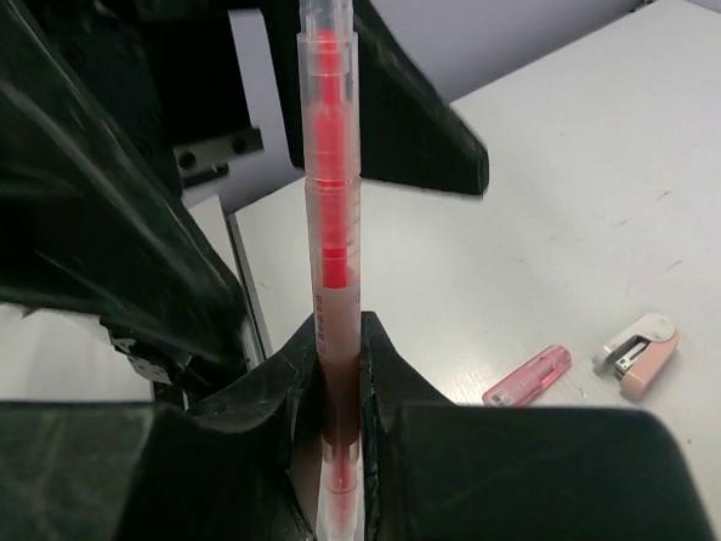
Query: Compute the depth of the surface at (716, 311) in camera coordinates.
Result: Its depth is about 0.390 metres.
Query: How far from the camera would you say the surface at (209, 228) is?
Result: I'd estimate 0.652 metres.
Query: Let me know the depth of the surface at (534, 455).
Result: It's 0.032 metres away.
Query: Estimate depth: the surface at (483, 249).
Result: It's 0.501 metres away.
